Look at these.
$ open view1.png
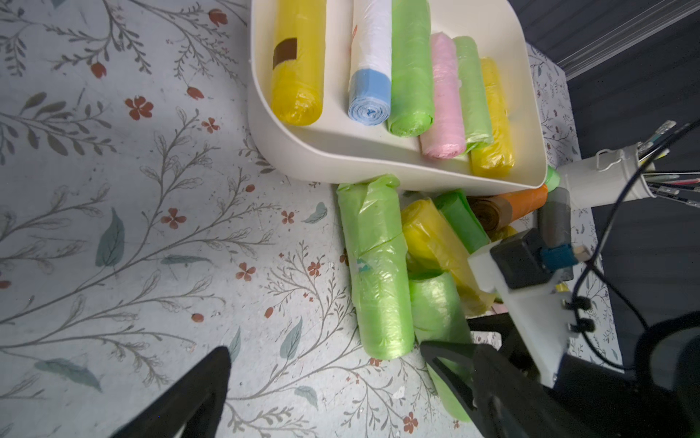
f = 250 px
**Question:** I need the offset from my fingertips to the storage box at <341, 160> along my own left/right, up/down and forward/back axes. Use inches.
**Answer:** Roughly 0.2 inches left, 1.8 inches up and 4.1 inches forward.

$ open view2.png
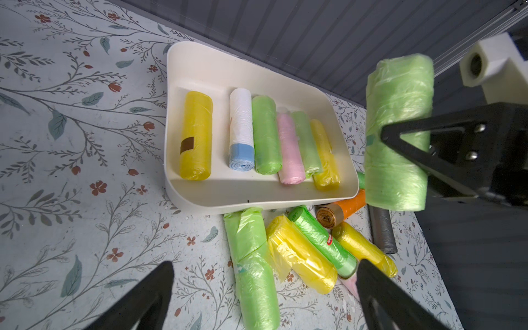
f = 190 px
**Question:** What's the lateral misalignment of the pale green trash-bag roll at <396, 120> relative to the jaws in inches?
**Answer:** Close to 4.8 inches right.

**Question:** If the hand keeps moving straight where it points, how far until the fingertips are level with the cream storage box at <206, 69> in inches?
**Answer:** Around 12.4 inches to go.

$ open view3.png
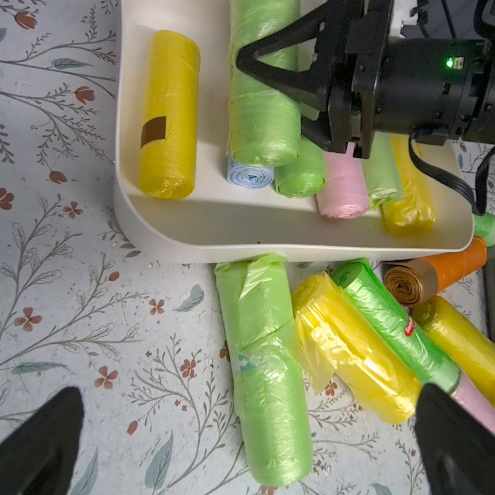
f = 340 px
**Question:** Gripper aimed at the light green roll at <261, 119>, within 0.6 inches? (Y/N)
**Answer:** N.

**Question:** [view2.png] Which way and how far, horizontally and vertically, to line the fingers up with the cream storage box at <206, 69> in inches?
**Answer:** 4.2 inches left and 3.2 inches up should do it.

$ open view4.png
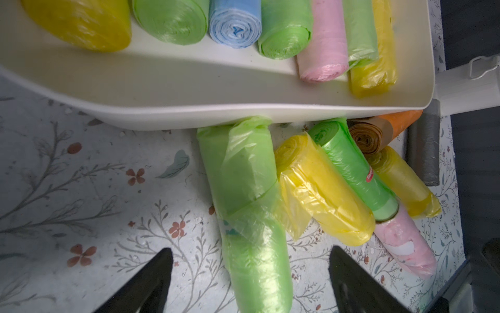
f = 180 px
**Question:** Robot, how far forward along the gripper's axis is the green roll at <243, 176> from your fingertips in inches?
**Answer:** Around 1.7 inches to go.

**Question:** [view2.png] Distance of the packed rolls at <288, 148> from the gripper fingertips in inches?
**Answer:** 11.0 inches from the fingertips.

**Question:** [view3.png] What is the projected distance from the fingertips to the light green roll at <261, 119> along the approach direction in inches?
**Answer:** Approximately 6.8 inches.

